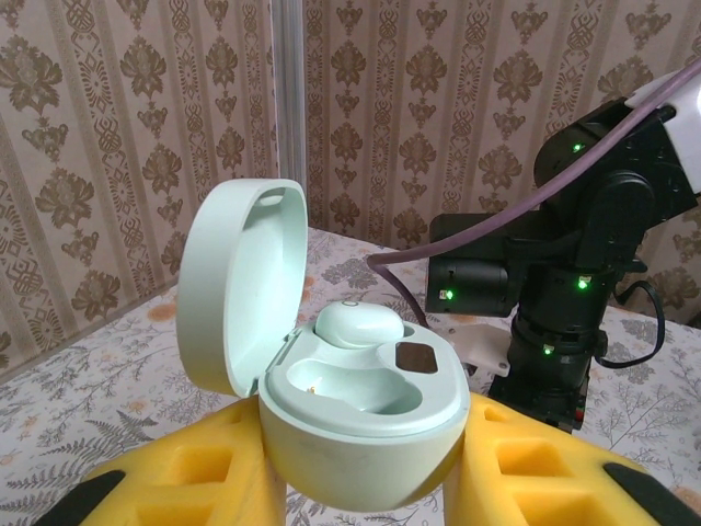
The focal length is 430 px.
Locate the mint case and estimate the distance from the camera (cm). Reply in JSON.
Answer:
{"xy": [363, 433], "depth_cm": 6.4}

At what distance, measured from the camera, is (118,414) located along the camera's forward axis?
1.395 ft

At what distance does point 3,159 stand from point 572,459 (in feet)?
1.858

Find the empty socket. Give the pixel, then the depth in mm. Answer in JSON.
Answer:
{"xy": [351, 389], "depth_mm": 83}

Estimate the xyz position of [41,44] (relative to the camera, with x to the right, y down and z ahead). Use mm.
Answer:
(-331, -231, 446)

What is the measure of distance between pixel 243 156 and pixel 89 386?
1.483ft

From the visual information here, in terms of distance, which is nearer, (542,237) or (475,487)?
(475,487)

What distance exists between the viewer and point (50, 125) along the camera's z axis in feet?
1.550

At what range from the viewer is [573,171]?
0.770ft

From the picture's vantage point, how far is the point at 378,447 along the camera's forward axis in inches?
2.49

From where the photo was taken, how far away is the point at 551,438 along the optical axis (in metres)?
0.075

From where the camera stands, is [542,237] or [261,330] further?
[542,237]

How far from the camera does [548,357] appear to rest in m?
0.302

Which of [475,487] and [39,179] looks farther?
[39,179]

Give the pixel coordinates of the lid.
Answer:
[234,284]

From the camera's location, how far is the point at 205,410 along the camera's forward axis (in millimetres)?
434

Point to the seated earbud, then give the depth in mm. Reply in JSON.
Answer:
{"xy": [359, 324], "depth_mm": 95}

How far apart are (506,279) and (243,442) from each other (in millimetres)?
238

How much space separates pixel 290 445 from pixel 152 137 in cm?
62.1

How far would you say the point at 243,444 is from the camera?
0.244ft

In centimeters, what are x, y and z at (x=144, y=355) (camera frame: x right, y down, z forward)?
(-24.9, 10.9, 50.2)
